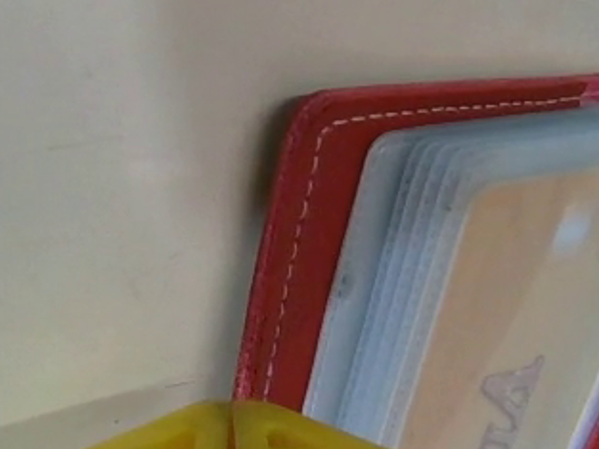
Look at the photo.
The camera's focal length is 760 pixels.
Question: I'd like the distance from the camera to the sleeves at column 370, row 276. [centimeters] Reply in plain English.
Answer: 9.9cm from the camera.

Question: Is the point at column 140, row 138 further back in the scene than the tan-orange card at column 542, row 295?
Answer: Nope.

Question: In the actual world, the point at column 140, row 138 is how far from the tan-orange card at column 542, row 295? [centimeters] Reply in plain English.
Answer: Looks like 6.9cm.

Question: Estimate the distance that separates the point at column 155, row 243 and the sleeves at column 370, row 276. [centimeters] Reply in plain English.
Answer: 2.9cm or so.

